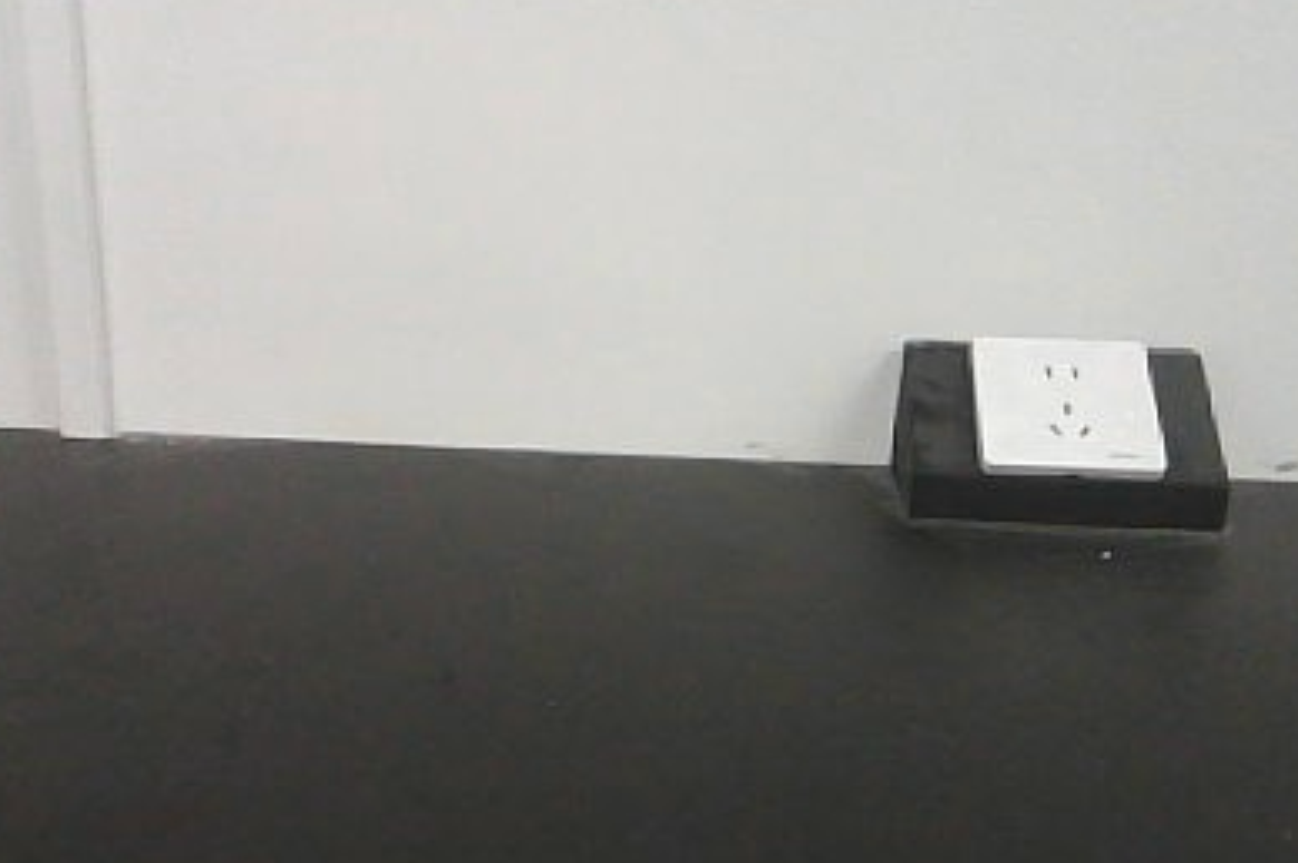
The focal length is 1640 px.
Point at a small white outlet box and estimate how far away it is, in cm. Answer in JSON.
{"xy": [1058, 403], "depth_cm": 79.3}
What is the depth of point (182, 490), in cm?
78.7
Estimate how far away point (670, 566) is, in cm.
71.1
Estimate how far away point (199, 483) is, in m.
0.79
